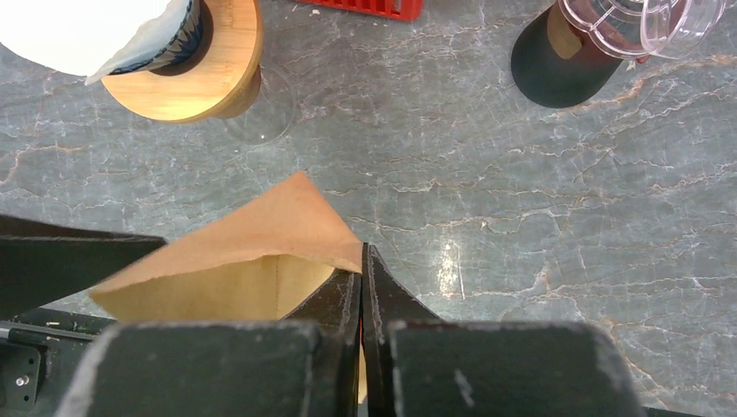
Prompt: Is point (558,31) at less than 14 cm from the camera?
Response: no

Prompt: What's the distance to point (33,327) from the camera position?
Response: 41.3 cm

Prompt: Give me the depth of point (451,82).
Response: 37.2 cm

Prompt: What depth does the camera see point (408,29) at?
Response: 37.8 cm

